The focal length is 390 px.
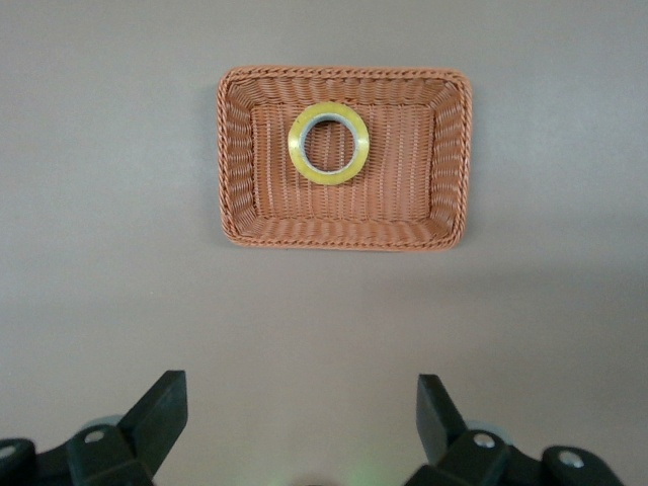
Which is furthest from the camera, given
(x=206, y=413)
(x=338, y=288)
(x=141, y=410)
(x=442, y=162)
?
(x=206, y=413)

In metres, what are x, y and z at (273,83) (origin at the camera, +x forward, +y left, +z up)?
(0.545, 0.074, 0.228)

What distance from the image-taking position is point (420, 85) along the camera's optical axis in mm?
536

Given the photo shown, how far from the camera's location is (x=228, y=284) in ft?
2.09

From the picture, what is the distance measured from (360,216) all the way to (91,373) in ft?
1.74

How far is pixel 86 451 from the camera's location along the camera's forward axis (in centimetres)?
10.3

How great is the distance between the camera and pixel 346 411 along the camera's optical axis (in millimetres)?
665

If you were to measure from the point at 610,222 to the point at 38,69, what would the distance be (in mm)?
907

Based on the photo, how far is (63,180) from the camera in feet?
2.03

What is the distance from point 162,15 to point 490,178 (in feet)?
1.80

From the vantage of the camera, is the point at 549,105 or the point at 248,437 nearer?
the point at 549,105

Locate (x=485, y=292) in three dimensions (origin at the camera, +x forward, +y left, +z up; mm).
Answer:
(626, -253, -72)

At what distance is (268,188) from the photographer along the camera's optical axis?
0.61 metres

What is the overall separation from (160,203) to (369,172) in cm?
33.1

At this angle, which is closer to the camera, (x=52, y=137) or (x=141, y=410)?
(x=141, y=410)

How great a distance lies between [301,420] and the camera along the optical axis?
670mm

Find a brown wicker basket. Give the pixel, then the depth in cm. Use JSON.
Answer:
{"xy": [451, 161], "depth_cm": 55.4}

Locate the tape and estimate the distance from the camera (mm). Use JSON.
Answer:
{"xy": [328, 143], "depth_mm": 594}

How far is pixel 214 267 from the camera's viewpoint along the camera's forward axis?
0.63 meters
